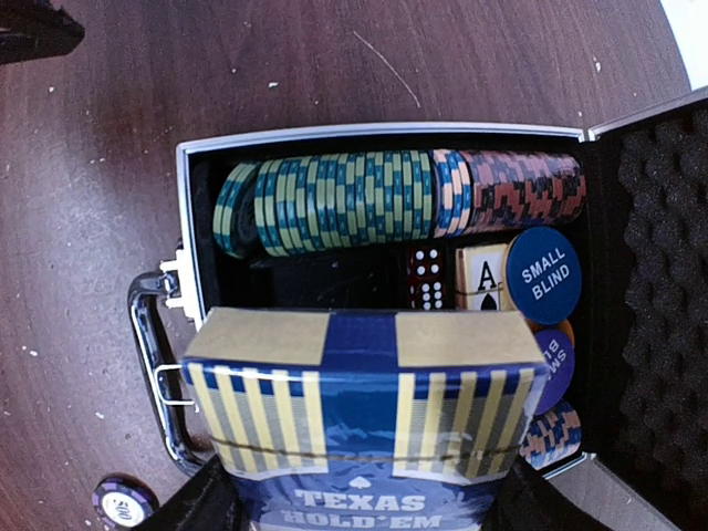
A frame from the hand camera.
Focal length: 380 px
Estimate the true distance between the spot at pixel <656, 302> and the spot at pixel <579, 398>. In cm, please.
My estimate is 7.3 centimetres.
Compute the depth of the spot at pixel <668, 133> in camera coordinates. In cm, please.
That's 12.9 centimetres.
Need depth of the spot at pixel <56, 103> from the camera. In cm, please.
It's 14.2 centimetres away.
Can you tell how far the spot at pixel <579, 398> is from the camera? In cm, please.
It's about 18.5 centimetres away.
Q: distance between the spot at pixel <177, 122> and the spot at pixel <524, 242>? In cm, please.
Somewhere around 17.8 centimetres.
